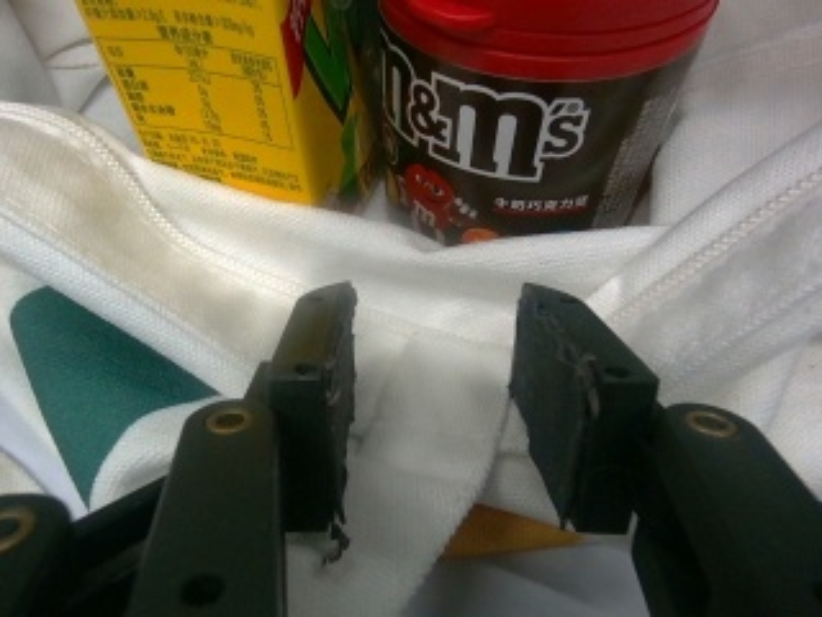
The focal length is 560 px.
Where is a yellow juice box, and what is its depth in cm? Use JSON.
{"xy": [222, 83], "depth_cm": 10.4}
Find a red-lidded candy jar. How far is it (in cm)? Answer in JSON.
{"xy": [515, 104], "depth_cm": 9.8}
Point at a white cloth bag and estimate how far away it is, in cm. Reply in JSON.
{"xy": [735, 232], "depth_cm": 9.9}
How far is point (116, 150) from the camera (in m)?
0.122
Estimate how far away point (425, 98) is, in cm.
10.4
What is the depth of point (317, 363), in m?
0.072
